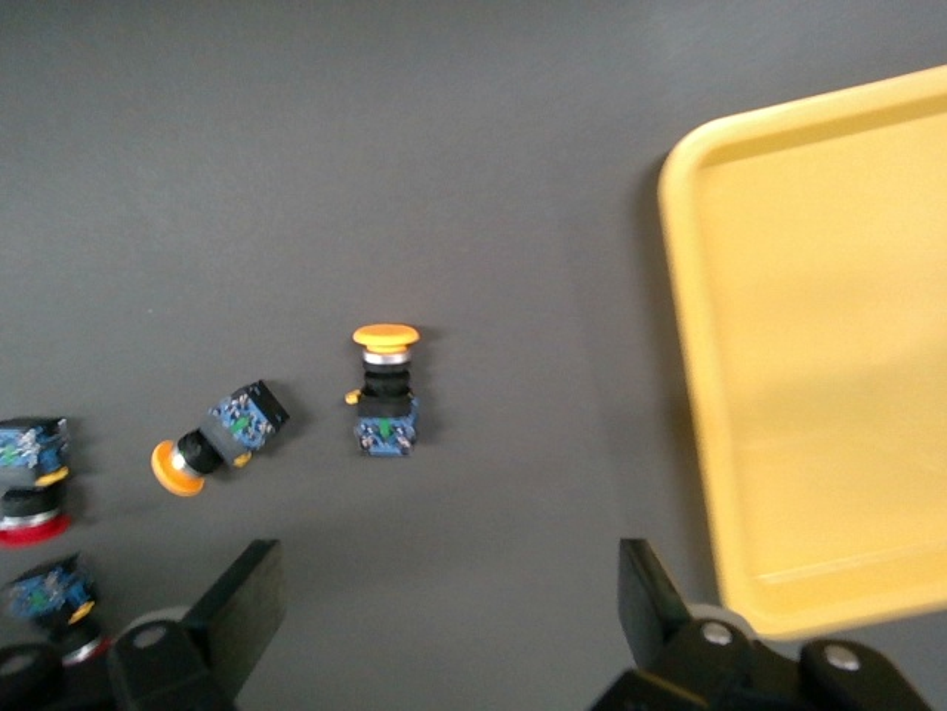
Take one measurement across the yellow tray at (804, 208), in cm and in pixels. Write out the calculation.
Real size: about 33.7 cm
Edge pixels: (803, 99), (803, 634)
Size in pixels = 634 - 99 = 535 px
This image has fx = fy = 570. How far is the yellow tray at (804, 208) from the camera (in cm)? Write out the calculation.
Depth = focal length * real size / size in pixels = 570 * 33.7 / 535 = 35.9 cm
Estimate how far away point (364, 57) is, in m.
0.34
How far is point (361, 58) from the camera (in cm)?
33.5
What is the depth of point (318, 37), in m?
0.33
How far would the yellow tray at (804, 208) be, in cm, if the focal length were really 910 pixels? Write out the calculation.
Depth = focal length * real size / size in pixels = 910 * 33.7 / 535 = 57.3 cm
